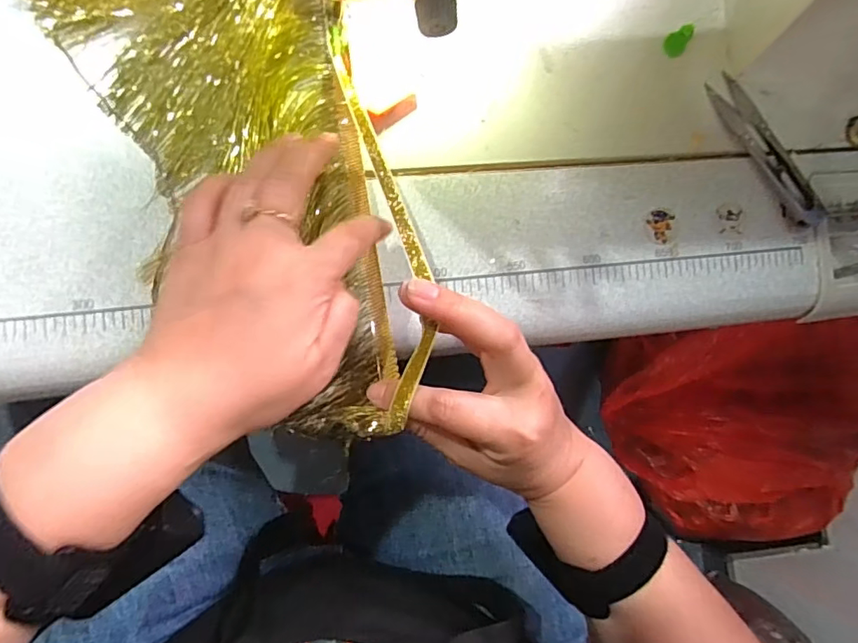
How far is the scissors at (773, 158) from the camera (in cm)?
36.3
